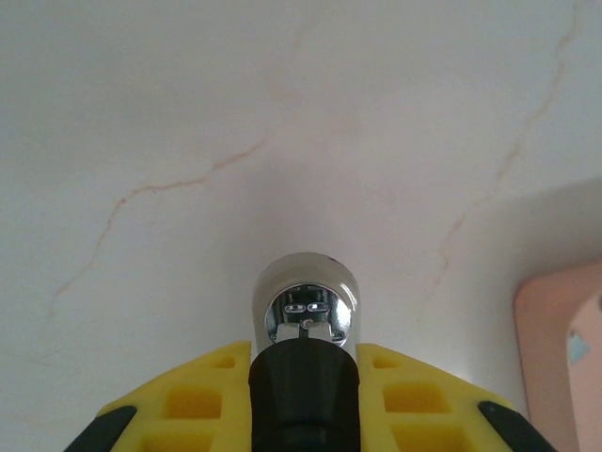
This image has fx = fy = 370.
(1) Is the spot at pixel (93, 242) nearer than 0.3m to the camera or not?
Solution: yep
(2) what is distance of the spot at pixel (543, 342) to the camera
No need to be exact. Answer in a sentence.
Solution: The spot at pixel (543, 342) has a depth from the camera of 0.16m.
(3) How far does the camera sit from the spot at pixel (314, 309)? No need to be exact. Answer in a sentence.
Solution: In this image, the depth of the spot at pixel (314, 309) is roughly 0.12m.
(4) Any idea how far the spot at pixel (454, 170) is from the spot at pixel (491, 276)? No need to be exact. Answer in a sentence.
Solution: The vector from the spot at pixel (454, 170) to the spot at pixel (491, 276) has a length of 0.06m.
(5) How far is the spot at pixel (491, 276) from me, looking through this camera? No need to be exact. Answer in a sentence.
Solution: The spot at pixel (491, 276) lies at roughly 0.19m from the camera.
(6) Say the depth of the spot at pixel (215, 437). No need to be exact. Answer in a sentence.
Solution: By my estimate, the spot at pixel (215, 437) is 0.06m from the camera.
(7) what depth is the spot at pixel (454, 170) at
No need to be exact. Answer in a sentence.
Solution: Along the camera's viewing axis, the spot at pixel (454, 170) is 0.18m out.
(8) Tell me the distance from the viewpoint to the spot at pixel (189, 267). No need to be exact. Tell me briefly.
Solution: The spot at pixel (189, 267) sits 0.17m from the camera.
